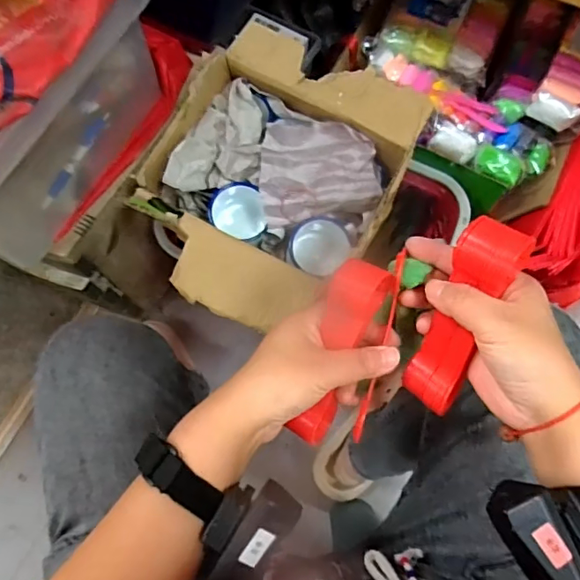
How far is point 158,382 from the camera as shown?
466 millimetres

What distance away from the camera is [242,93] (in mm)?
644

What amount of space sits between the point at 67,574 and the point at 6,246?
42.7 cm

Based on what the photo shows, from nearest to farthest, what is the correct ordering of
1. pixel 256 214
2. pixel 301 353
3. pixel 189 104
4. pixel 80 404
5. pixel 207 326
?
pixel 301 353, pixel 80 404, pixel 189 104, pixel 256 214, pixel 207 326

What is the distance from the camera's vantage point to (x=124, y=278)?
2.675 ft

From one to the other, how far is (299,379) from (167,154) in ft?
1.27

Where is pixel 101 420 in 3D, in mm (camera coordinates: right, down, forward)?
(-156, 108, 426)

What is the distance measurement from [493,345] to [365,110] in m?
0.37

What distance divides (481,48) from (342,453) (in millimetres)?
657

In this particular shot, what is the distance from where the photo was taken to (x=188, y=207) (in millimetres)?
665

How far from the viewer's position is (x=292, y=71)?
2.020ft

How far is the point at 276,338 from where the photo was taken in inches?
14.35

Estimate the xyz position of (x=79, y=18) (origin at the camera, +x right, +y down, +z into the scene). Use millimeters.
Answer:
(-199, -257, 485)

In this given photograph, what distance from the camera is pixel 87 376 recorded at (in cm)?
44.4

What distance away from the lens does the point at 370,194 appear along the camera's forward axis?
1.988ft

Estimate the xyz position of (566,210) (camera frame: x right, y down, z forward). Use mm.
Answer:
(371, -107, 688)

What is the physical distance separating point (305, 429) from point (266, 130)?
1.308ft

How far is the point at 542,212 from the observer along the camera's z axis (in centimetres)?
69.9

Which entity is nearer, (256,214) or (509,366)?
(509,366)

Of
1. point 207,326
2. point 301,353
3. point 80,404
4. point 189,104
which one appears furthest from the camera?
point 207,326

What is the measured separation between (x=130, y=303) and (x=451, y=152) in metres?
0.57

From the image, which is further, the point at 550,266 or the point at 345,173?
the point at 550,266

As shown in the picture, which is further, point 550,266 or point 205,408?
point 550,266
